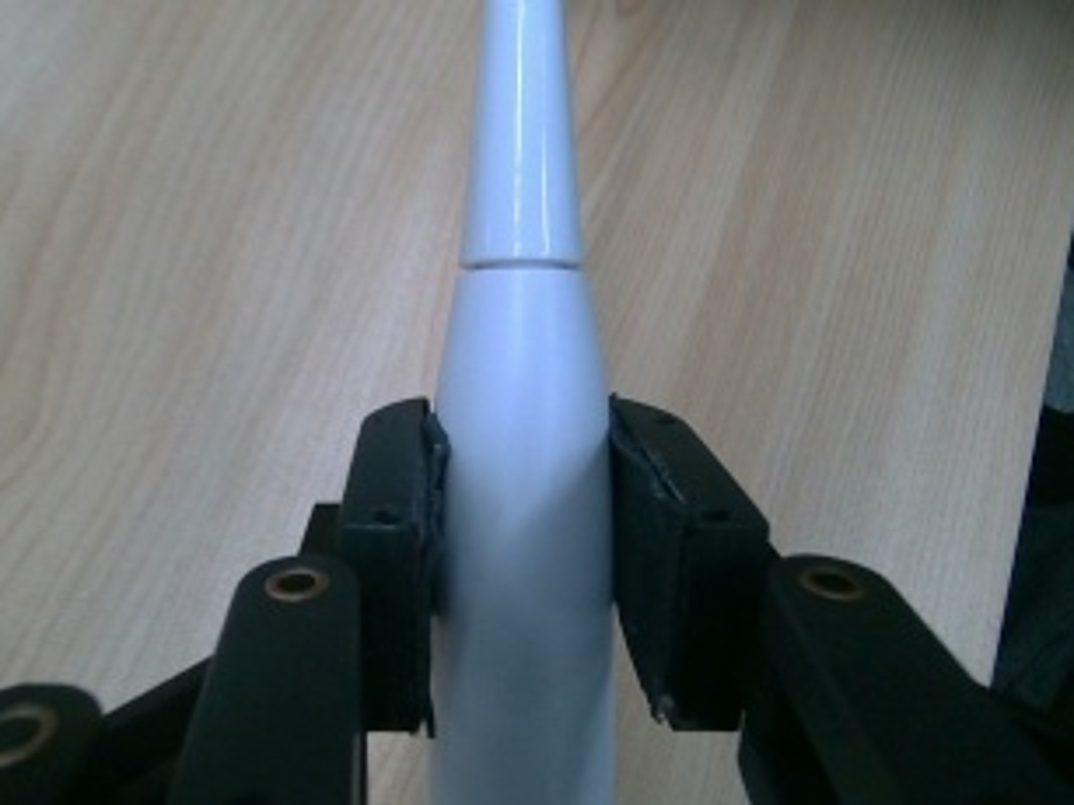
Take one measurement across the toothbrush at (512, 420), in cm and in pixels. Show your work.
Physical size ~ 2.0 cm
Edges: (442, 420), (606, 420)
Apparent size = 606 - 442 = 164 px
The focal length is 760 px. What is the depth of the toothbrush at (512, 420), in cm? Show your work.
Depth = focal length * physical size / apparent size = 760 * 2.0 / 164 = 9.3 cm
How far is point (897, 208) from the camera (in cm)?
20.1
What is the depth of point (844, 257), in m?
0.197
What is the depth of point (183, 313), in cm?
18.9
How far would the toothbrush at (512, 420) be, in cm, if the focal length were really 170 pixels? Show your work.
Depth = focal length * physical size / apparent size = 170 * 2.0 / 164 = 2.1 cm
